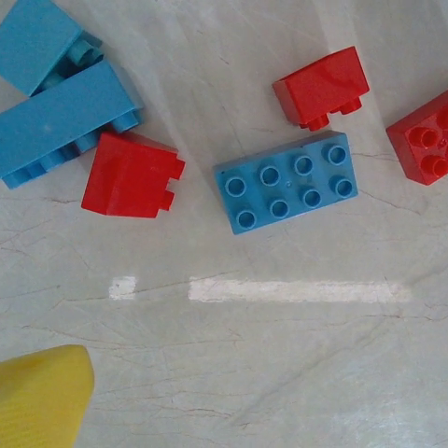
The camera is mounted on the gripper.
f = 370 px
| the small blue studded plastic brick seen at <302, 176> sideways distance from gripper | right: 1.4 centimetres |
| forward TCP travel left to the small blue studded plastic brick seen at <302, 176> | 9.5 centimetres |
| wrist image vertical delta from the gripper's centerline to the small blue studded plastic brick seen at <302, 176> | up: 1.8 centimetres |
